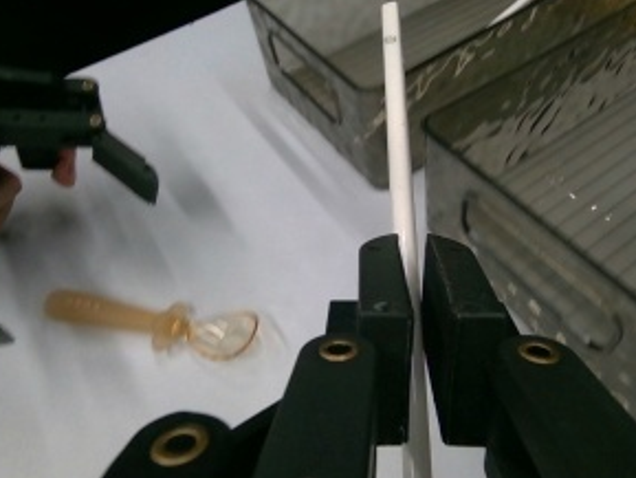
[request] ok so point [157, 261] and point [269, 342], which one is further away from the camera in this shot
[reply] Point [157, 261].
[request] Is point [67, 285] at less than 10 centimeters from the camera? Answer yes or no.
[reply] No.
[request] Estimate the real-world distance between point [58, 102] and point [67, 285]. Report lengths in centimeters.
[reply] Approx. 10.7 centimeters.
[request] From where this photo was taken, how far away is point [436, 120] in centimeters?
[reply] Approx. 21.6 centimeters.
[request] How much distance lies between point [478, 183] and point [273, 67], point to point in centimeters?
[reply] Approx. 20.4 centimeters.
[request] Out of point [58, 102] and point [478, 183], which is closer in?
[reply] Point [478, 183].
